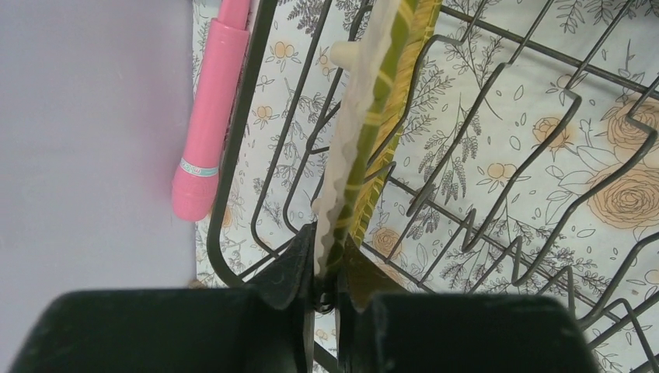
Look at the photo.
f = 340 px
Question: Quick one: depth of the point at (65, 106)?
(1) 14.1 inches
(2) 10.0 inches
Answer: (2)

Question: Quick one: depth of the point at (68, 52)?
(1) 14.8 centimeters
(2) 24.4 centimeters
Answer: (2)

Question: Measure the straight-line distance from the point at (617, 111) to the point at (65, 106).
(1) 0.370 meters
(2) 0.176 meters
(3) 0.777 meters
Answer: (1)

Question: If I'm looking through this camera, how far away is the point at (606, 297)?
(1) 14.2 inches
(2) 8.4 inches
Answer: (2)

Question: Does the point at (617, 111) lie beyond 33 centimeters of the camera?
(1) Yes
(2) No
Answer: (2)

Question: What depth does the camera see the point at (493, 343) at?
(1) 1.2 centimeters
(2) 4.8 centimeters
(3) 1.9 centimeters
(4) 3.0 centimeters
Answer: (4)

